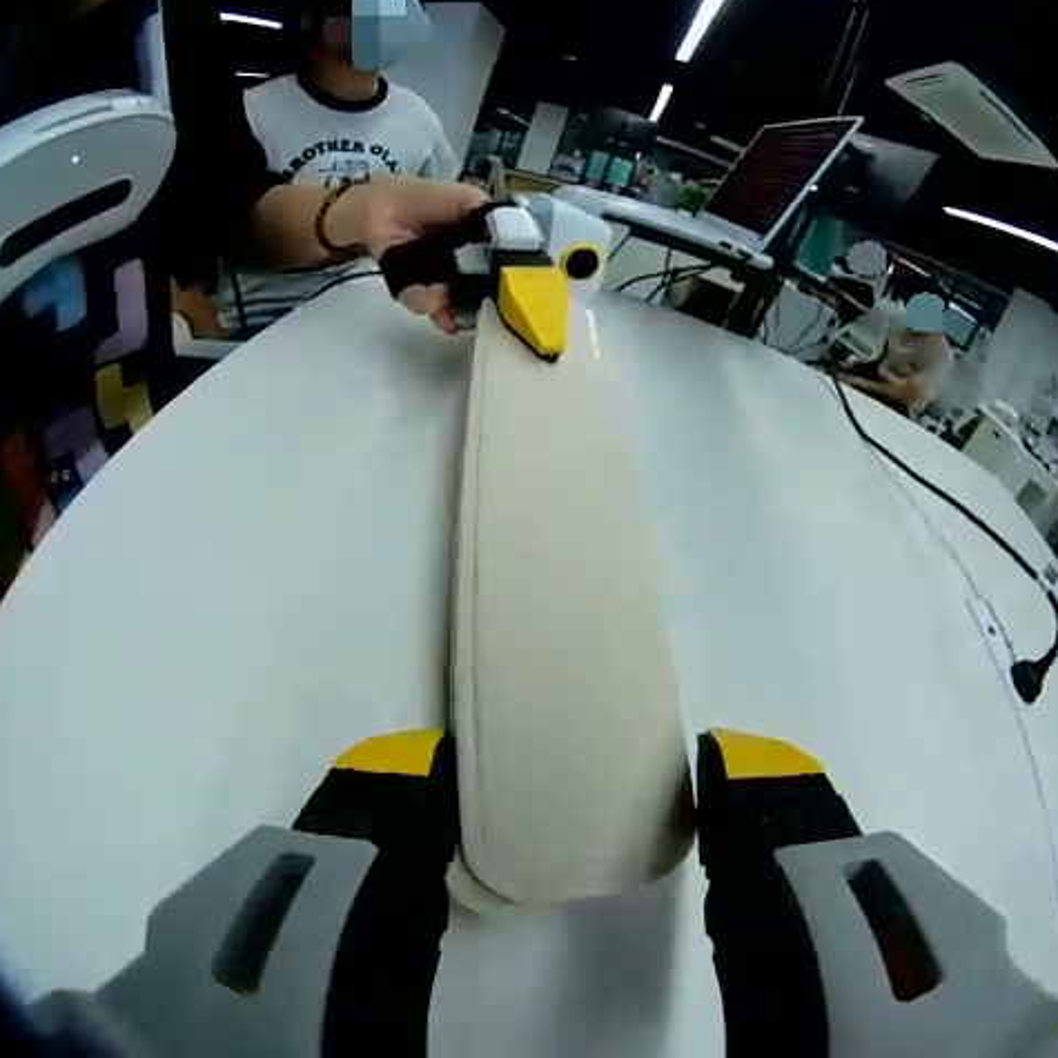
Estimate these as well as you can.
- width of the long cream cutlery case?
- about 2.2 inches
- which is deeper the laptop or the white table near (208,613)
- the laptop
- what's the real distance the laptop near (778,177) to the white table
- about 28.8 inches
